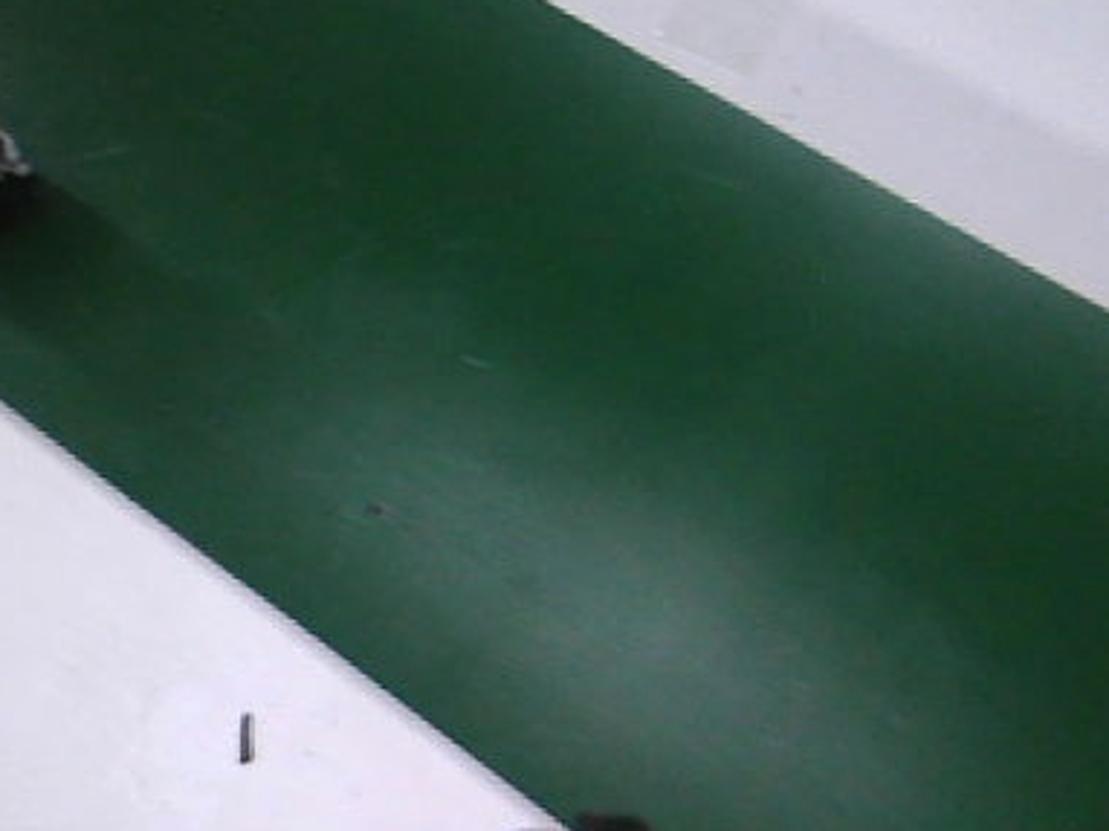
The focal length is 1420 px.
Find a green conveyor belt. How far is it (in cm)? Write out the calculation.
Position in the image: (1038, 687)
Opposite edges: (494, 766), (914, 213)
Span in the image = √((914 - 494)² + (766 - 213)²) = 694 px
Real span ≈ 14.4 cm
Distance = focal length × real span / span in the image = 1420 × 14.4 / 694 = 29.5 cm
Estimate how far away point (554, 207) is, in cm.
31.8
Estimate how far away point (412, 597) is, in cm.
29.2
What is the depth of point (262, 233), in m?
0.33
